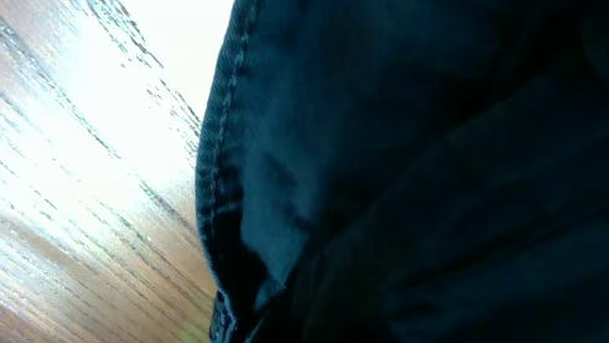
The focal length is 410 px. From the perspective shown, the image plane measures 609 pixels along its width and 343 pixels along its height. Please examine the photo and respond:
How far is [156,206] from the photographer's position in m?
0.088

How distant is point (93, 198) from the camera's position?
0.088 meters

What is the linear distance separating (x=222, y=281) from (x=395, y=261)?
40mm

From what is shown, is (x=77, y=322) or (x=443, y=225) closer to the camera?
(x=443, y=225)

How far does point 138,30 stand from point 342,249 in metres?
0.055

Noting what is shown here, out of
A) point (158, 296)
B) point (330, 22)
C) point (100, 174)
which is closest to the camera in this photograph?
point (330, 22)

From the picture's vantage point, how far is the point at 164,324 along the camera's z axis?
0.117 m

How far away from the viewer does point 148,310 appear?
0.373 ft

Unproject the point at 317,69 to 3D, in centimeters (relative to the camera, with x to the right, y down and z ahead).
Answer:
(0.2, -1.6, 6.5)

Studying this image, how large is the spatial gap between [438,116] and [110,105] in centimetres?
5.7

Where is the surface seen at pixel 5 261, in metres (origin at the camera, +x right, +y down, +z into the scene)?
(-0.077, 0.023, 0.106)

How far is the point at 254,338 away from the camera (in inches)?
2.71

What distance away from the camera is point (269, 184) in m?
0.079

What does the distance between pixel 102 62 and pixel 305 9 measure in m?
0.035

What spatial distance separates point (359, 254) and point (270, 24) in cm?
4.7

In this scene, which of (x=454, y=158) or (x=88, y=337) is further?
(x=88, y=337)

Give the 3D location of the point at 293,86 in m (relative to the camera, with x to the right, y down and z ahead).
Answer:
(-0.002, -0.014, 0.068)

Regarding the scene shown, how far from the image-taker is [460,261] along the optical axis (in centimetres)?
8.5

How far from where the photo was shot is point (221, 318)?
10.8cm

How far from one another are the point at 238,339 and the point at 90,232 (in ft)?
0.151

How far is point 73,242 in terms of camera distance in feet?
0.323

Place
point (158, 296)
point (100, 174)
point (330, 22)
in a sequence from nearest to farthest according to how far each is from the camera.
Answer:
point (330, 22), point (100, 174), point (158, 296)
